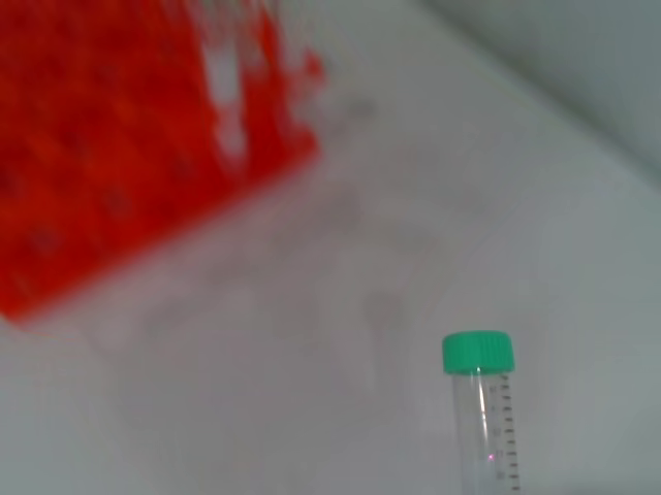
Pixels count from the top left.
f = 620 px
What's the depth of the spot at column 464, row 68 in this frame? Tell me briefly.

About 45.3 centimeters.

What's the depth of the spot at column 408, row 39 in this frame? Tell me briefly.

About 46.6 centimeters.

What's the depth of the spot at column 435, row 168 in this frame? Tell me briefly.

About 39.1 centimeters.

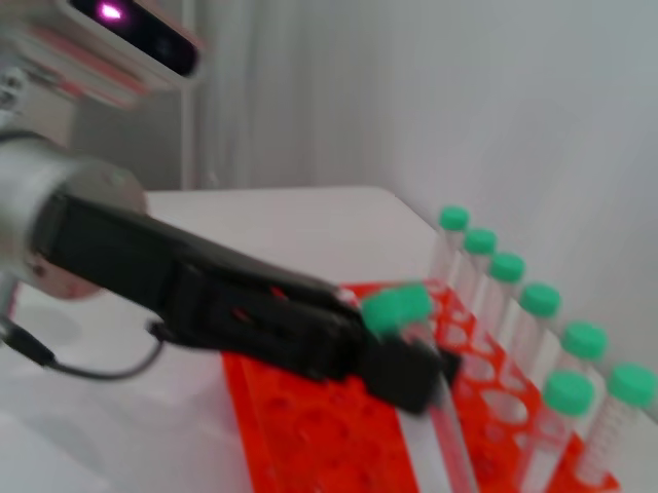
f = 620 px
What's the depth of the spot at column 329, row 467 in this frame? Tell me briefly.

About 31.2 centimeters.

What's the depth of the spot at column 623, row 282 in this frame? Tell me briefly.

About 48.7 centimeters.

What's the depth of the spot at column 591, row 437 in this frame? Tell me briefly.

About 31.0 centimeters.

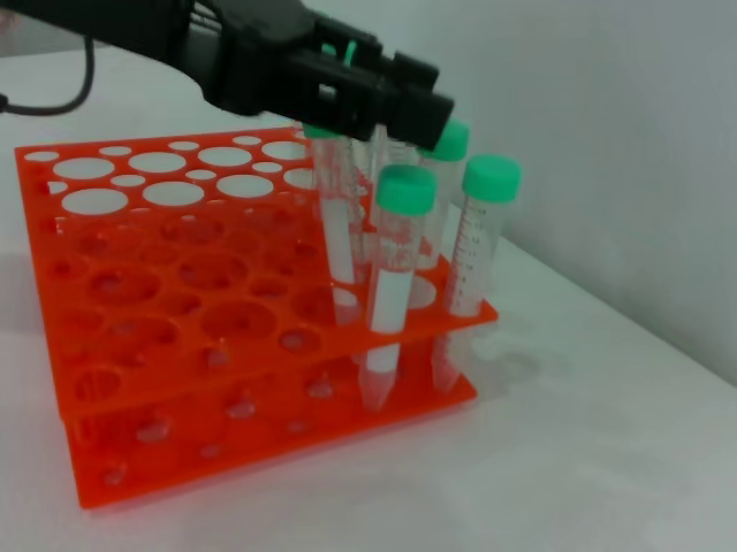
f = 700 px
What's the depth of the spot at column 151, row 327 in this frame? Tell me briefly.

About 28.2 centimeters.

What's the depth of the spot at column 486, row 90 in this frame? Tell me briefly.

About 46.2 centimeters.

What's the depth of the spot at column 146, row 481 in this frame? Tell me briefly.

About 26.9 centimeters.

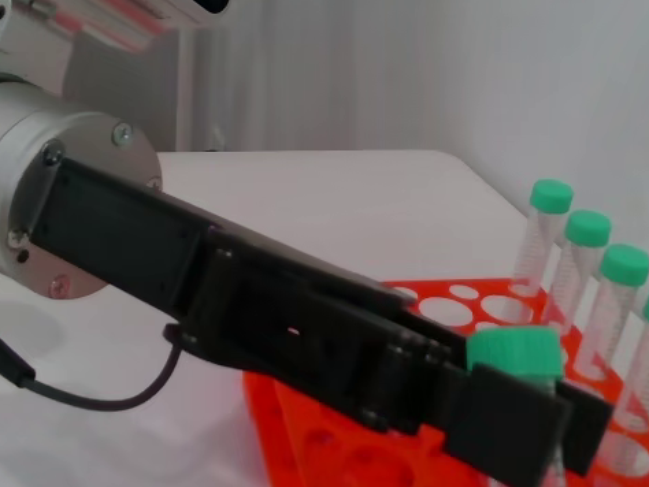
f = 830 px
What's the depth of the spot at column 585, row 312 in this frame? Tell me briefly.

About 43.3 centimeters.

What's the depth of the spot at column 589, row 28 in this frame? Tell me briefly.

About 61.0 centimeters.

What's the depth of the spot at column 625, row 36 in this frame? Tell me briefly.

About 57.8 centimeters.

